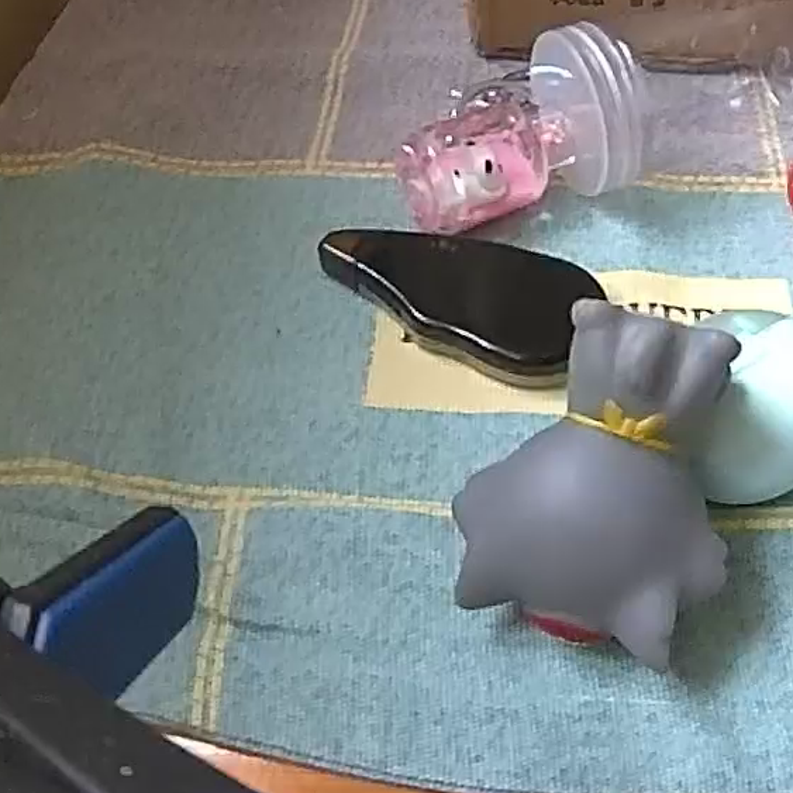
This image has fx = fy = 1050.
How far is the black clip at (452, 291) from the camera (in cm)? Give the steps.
Real size ≈ 3.6 cm
Endpoints: (427, 351), (476, 238)
Size in the image = √((476 - 427)² + (351 - 238)²) = 123 px
Distance from the camera = focal length · real size / size in the image = 1050 · 3.6 / 123 = 30.7 cm
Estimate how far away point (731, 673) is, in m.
0.219
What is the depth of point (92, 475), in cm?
24.9
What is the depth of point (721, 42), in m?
0.364
